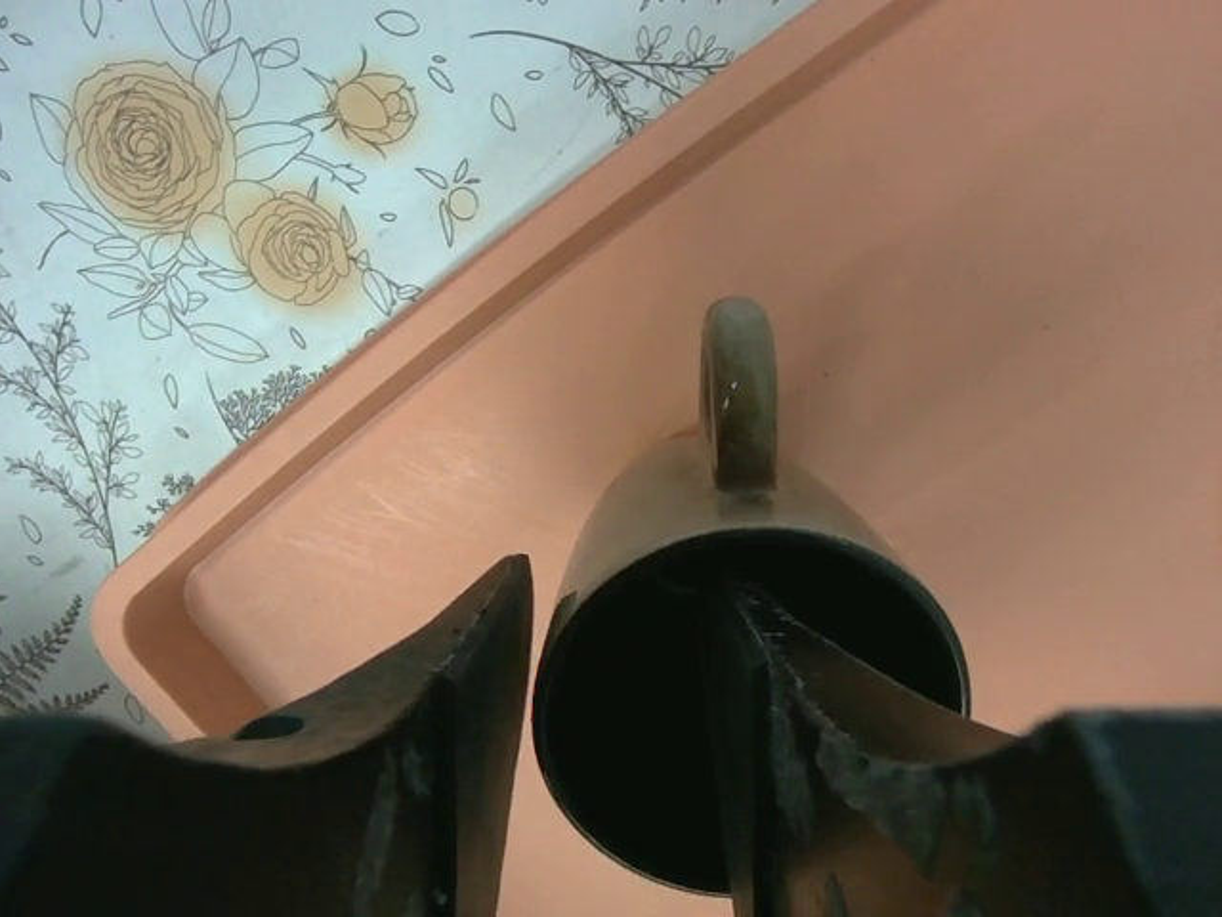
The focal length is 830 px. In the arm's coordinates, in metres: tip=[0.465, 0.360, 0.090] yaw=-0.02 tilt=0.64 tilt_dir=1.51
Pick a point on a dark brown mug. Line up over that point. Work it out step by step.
Dark brown mug: at (718, 507)
Spot straight below the gripper: (612, 497)
Error right in the picture ≈ 0.017 m
Error up in the picture ≈ 0.015 m
Picture right, in the arm's axes = (cos(yaw), sin(yaw)) = (cos(-0.02), sin(-0.02)) = (1.000, -0.020)
Picture up, in the arm's axes = (-sin(yaw), cos(yaw)) = (0.020, 1.000)
Move = error right * picture right + error up * picture up = 0.017 * (1.000, -0.020) + 0.015 * (0.020, 1.000) = (0.017, 0.015) m
Goal = tip + move = (0.465, 0.360) + (0.017, 0.015) = (0.482, 0.375) m
Length of the move = sqrt(0.017^2 + 0.015^2) = 0.023 m
Lined up to begin with (within 0.02 m)? 0.023 >= 0.02, so no
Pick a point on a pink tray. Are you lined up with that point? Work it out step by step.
Pink tray: at (1043, 287)
Spot straight below the gripper: (612, 497)
Error right in the picture ≈ 0.103 m
Error up in the picture ≈ 0.047 m
Picture right, in the arm's axes = (cos(yaw), sin(yaw)) = (cos(-0.02), sin(-0.02)) = (1.000, -0.020)
Picture up, in the arm's axes = (-sin(yaw), cos(yaw)) = (0.020, 1.000)
Move = error right * picture right + error up * picture up = 0.103 * (1.000, -0.020) + 0.047 * (0.020, 1.000) = (0.104, 0.045) m
Goal = tip + move = (0.465, 0.360) + (0.104, 0.045) = (0.569, 0.405) m
Length of the move = sqrt(0.104^2 + 0.045^2) = 0.113 m
Lined up (within 0.02 m)? 0.113 >= 0.02, so no
